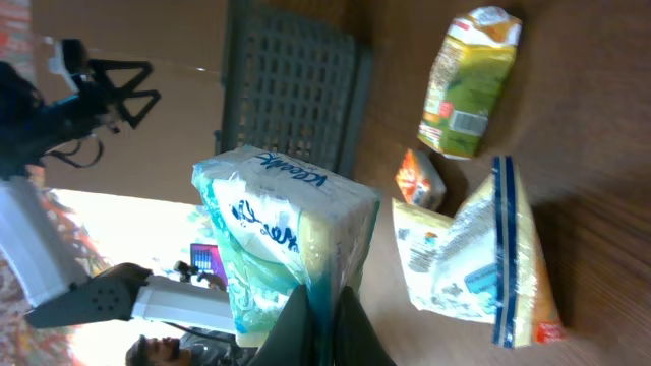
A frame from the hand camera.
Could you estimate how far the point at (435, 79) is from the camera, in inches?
~13.2 inches

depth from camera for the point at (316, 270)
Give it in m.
~0.079 meters

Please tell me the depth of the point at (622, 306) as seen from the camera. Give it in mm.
~201 millimeters

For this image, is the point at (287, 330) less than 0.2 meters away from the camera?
Yes

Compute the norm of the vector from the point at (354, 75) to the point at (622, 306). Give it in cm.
~56.2 centimeters

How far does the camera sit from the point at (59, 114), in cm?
~46.4 centimeters

